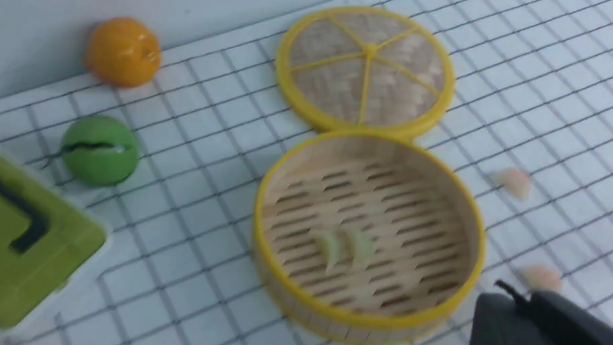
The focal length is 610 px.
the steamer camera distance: 52 centimeters
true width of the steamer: 22 centimeters
